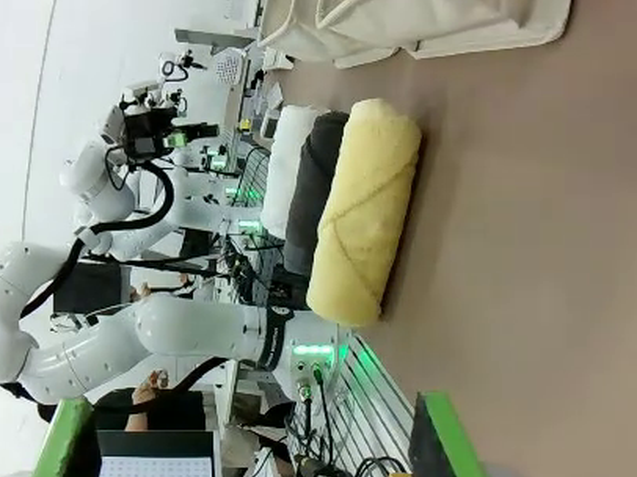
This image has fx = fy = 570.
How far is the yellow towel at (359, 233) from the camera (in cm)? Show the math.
Real size: about 22.4 cm
Endpoints: (337, 322), (391, 107)
Size in the image = sqrt((391 - 337)^2 + (322 - 107)^2) = 222 px
Distance from the camera = focal length * real size / size in the image = 570 * 22.4 / 222 = 57.5 cm
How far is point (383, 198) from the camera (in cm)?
53.7
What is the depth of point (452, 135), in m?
0.489
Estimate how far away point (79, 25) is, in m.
3.983
